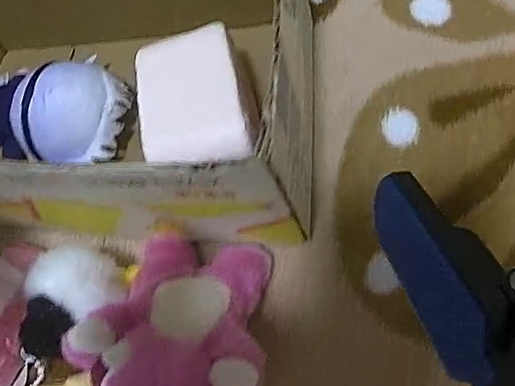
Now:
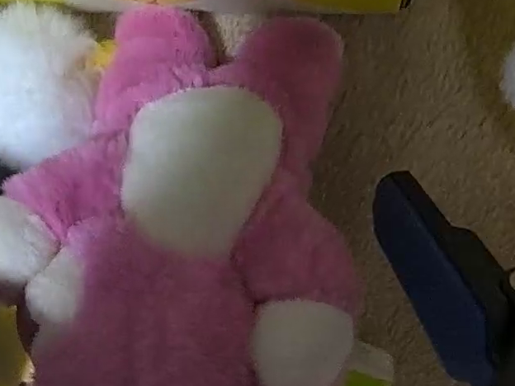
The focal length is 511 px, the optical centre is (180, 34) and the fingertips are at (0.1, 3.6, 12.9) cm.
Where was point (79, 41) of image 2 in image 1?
[117, 269]
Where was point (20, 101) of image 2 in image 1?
[83, 286]
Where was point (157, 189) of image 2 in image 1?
[167, 316]
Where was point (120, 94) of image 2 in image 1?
[148, 278]
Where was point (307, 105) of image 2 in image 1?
[244, 286]
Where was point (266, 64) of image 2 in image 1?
[225, 268]
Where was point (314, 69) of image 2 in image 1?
[249, 271]
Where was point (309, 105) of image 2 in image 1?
[244, 286]
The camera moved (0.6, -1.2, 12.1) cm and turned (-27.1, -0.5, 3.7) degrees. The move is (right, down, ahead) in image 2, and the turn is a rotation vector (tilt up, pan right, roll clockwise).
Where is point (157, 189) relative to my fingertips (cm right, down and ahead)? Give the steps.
Same point in image 1: (167, 316)
Lens distortion: too large to triangulate
Depth by eye ≈ 9.4 cm
Right of the camera = (x - centre x) * depth / focal length = (157 - 180) * 9.4 / 511 = -0.4 cm
Down from the camera = (y - centre y) * depth / focal length = (189 - 34) * 9.4 / 511 = 2.9 cm
Offset = (right, down, depth) - fingertips = (-0.4, 2.9, 9.4) - (0.1, 3.6, 12.9) = (-0.5, -0.7, -3.5) cm
Would closing now pinch that exact spot? maybe
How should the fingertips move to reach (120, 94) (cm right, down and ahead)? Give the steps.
Same point in image 1: (148, 278)
Lens distortion: too large to triangulate
Depth by eye ≈ 12.2 cm
Right of the camera = (x - centre x) * depth / focal length = (120 - 180) * 12.2 / 511 = -1.4 cm
Down from the camera = (y - centre y) * depth / focal length = (94 - 34) * 12.2 / 511 = 1.4 cm
Offset = (right, down, depth) - fingertips = (-1.4, 1.4, 12.2) - (0.1, 3.6, 12.9) = (-1.5, -2.2, -0.7) cm
Would closing now pinch that exact spot? no
